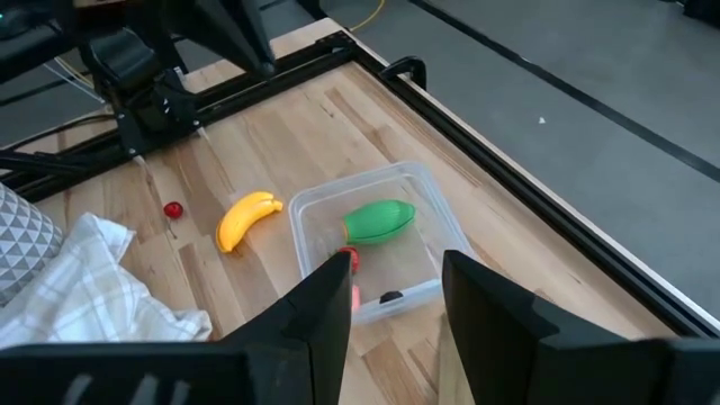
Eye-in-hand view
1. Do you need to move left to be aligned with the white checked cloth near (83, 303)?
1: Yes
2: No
1: Yes
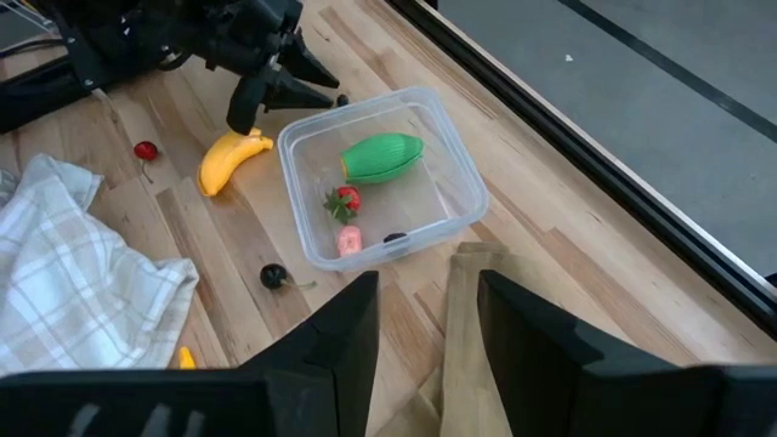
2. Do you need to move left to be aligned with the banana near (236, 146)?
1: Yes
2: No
1: Yes
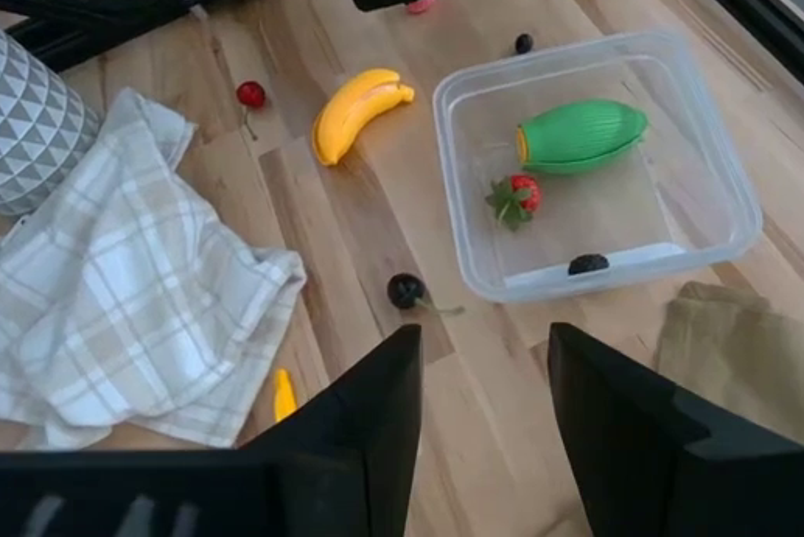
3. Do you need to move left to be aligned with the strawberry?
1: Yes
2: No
2: No
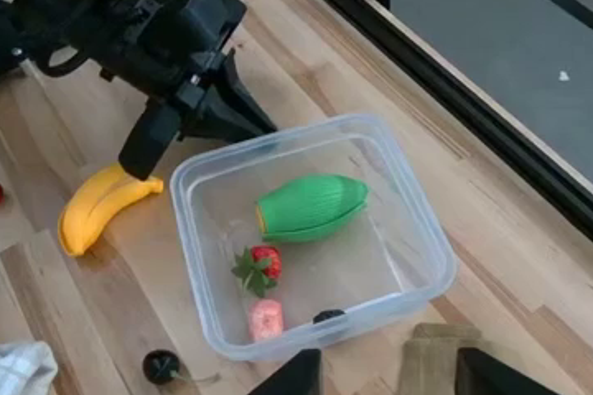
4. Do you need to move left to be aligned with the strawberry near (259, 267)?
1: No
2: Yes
2: Yes
